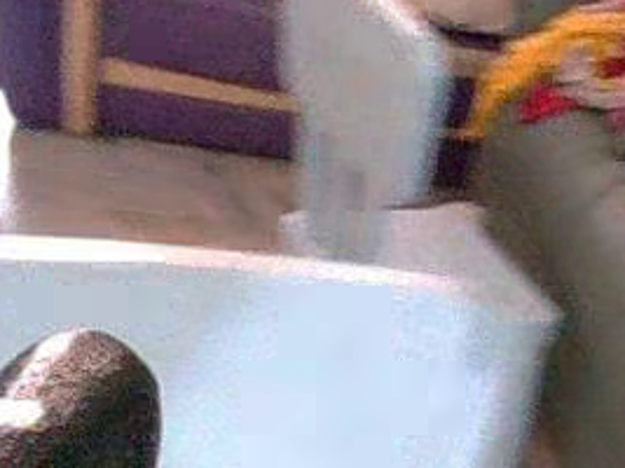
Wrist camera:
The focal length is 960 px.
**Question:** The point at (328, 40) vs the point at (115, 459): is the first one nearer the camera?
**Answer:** No

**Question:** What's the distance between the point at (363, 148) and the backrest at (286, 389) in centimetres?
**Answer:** Roughly 55.3 cm

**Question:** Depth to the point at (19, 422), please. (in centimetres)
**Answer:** Roughly 8.0 cm

